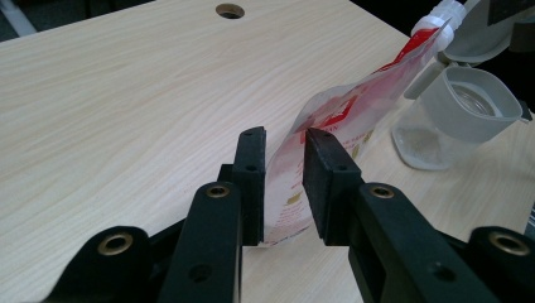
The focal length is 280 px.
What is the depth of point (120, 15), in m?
0.408
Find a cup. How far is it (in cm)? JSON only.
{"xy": [464, 109], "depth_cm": 26.6}
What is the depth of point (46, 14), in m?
1.290
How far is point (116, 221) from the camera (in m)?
0.245
